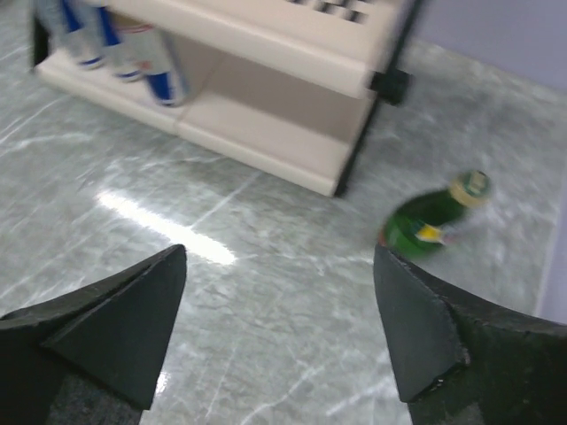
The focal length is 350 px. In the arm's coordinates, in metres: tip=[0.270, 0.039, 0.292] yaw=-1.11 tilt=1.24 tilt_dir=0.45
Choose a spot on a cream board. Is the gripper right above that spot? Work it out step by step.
Cream board: at (307, 43)
Going straight down, the gripper lands at: (281, 311)
Error right in the picture ~ 0.019 m
Error up in the picture ~ 0.177 m
Picture right, in the arm's axes = (cos(yaw), sin(yaw)) = (cos(-1.11), sin(-1.11)) = (0.445, -0.896)
Picture up, in the arm's axes = (-sin(yaw), cos(yaw)) = (0.896, 0.445)
Move = error right * picture right + error up * picture up = 0.019 * (0.445, -0.896) + 0.177 * (0.896, 0.445) = (0.167, 0.062) m
Goal = tip + move = (0.270, 0.039) + (0.167, 0.062) = (0.437, 0.101) m
Length of the move = sqrt(0.167**2 + 0.062**2) = 0.178 m
Lined up (within 0.02 m)? 0.178 >= 0.02, so no
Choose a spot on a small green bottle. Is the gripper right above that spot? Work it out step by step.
Small green bottle: at (426, 223)
Going straight down, the gripper lands at: (281, 311)
Error right in the picture ~ 0.138 m
Error up in the picture ~ 0.072 m
Picture right, in the arm's axes = (cos(yaw), sin(yaw)) = (cos(-1.11), sin(-1.11)) = (0.445, -0.896)
Picture up, in the arm's axes = (-sin(yaw), cos(yaw)) = (0.896, 0.445)
Move = error right * picture right + error up * picture up = 0.138 * (0.445, -0.896) + 0.072 * (0.896, 0.445) = (0.126, -0.092) m
Goal = tip + move = (0.270, 0.039) + (0.126, -0.092) = (0.396, -0.053) m
Length of the move = sqrt(0.126**2 + (-0.092)**2) = 0.156 m
Lined up (within 0.02 m)? 0.156 >= 0.02, so no
